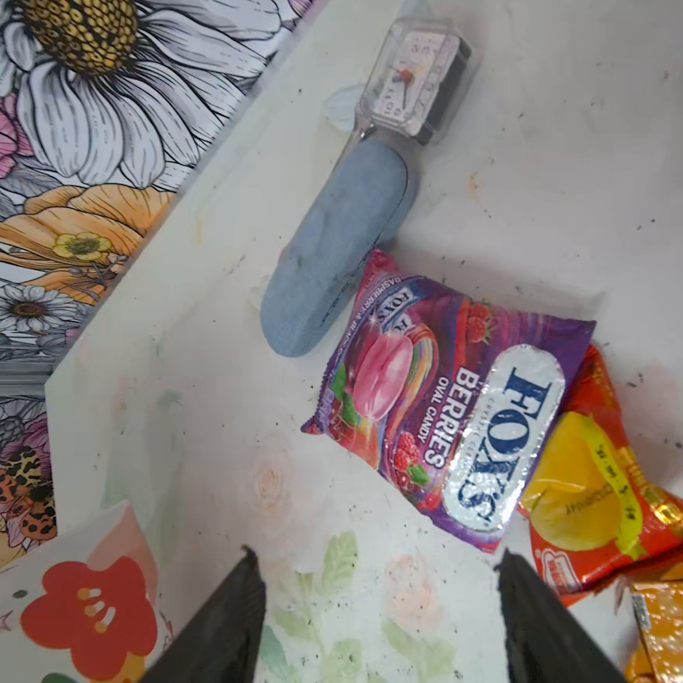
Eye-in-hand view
Prompt: How far does the grey-blue oblong case @ (340, 251) lie from the point of view of this shot in cm? Reply in plain English.
Response: About 26.3 centimetres.

Prompt: If the hand keeps moving straight where it points, how far until the fingertips are level with the small square clock-like tag @ (413, 75) in cm? Reply in plain English.
Response: 22.7 centimetres along the approach axis.

Prompt: What about the red-yellow packet @ (601, 504), within 5.1 centimetres of the jaw tips?
Response: No

Prompt: Measure how far the small square clock-like tag @ (413, 75) sits above or below the gripper's centerline in the wrist view. Measure in cm. Reply in plain English.
Response: 12.3 centimetres up.

Prompt: How much left-right adjustment before the fingers are lined up with the grey-blue oblong case @ (340, 251) in cm? Reply in plain English.
Response: Best guess: 2.3 centimetres to the left.

